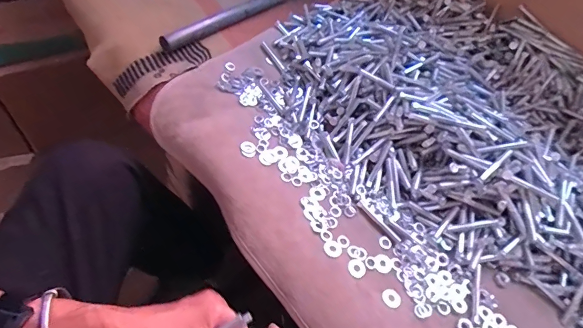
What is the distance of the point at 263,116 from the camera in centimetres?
47.8

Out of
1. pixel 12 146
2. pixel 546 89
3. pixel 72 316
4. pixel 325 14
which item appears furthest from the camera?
pixel 12 146

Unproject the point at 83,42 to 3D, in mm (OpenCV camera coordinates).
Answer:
(-390, -227, 728)

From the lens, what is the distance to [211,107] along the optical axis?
1.542 feet

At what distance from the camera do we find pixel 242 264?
70.3 centimetres

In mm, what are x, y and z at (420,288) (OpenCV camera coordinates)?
(125, 120, 395)

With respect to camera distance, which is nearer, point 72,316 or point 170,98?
point 72,316

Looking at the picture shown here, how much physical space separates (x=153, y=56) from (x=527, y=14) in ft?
1.70

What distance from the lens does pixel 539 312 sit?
40.5 centimetres

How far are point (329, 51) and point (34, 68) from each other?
1.884ft

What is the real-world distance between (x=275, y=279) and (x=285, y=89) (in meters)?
0.24

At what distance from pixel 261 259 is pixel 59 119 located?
71.7 cm

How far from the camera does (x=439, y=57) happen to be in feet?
1.66

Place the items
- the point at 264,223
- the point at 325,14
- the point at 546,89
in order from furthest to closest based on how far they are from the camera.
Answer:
the point at 325,14 > the point at 546,89 > the point at 264,223

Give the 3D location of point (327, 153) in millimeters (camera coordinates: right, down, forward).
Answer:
(41, -12, 460)

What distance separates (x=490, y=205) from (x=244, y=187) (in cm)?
25.7

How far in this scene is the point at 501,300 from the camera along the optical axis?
1.323 ft

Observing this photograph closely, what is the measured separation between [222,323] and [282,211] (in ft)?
0.39

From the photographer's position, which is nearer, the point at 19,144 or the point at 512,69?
the point at 512,69

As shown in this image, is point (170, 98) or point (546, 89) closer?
point (170, 98)

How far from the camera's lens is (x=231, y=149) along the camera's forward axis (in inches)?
17.16

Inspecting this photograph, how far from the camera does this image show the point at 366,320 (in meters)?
0.37

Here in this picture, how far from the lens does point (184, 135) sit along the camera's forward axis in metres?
0.45
